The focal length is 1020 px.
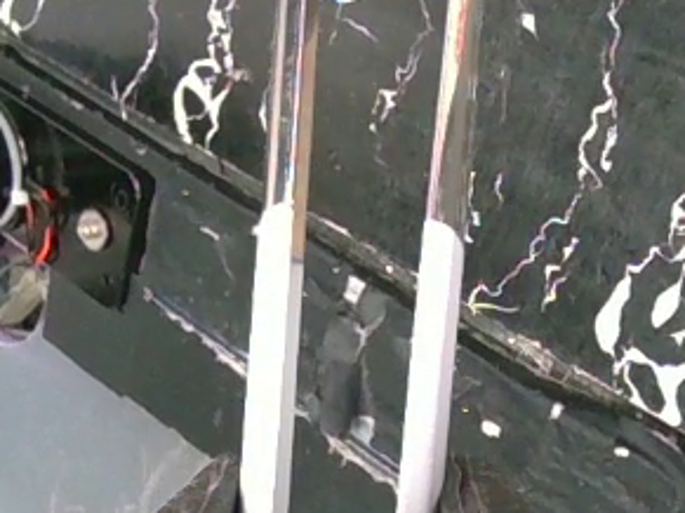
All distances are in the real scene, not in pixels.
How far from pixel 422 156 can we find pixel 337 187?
4.1 centimetres

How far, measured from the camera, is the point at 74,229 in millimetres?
492

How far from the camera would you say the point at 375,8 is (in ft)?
1.208

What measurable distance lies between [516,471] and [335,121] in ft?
0.477

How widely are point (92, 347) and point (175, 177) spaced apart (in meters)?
0.106

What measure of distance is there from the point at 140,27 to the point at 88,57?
3.8cm

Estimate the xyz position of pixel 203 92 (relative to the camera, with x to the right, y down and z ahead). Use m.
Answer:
(-0.056, -0.065, 0.428)

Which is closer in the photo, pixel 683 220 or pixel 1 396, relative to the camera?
pixel 683 220

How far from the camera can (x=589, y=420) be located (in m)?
0.340

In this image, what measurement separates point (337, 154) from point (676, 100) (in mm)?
132

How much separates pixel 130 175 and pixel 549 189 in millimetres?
202

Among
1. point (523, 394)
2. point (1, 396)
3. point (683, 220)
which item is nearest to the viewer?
point (683, 220)

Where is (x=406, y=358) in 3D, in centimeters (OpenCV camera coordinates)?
(2.5, 3.9, 38.5)

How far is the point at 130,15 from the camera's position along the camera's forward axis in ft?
1.473

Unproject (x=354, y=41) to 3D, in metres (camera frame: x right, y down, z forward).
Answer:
(0.005, -0.076, 0.376)

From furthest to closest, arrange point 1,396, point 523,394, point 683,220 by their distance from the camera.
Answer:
1. point 1,396
2. point 523,394
3. point 683,220

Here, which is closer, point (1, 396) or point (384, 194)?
point (384, 194)

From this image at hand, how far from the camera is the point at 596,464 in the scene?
1.116ft

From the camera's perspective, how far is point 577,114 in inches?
12.79

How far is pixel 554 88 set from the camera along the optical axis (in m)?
0.329

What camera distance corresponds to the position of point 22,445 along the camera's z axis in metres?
0.564

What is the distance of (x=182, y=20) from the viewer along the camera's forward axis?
1.408ft
